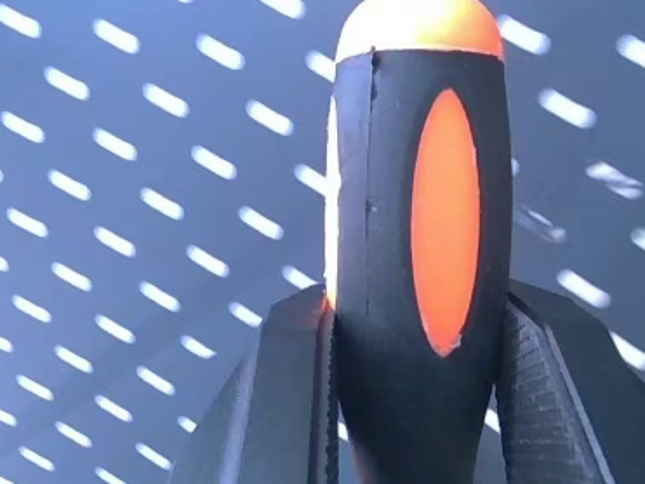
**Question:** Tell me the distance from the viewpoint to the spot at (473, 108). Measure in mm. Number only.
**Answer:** 79

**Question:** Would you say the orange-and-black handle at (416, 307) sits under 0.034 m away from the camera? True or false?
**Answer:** false

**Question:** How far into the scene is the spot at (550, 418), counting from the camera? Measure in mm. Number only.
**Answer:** 69

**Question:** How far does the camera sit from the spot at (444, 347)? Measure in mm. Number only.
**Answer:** 80

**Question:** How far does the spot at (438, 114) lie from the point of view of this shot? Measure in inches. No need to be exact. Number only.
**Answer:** 3

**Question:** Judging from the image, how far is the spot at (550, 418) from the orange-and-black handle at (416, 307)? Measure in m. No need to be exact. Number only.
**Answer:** 0.02

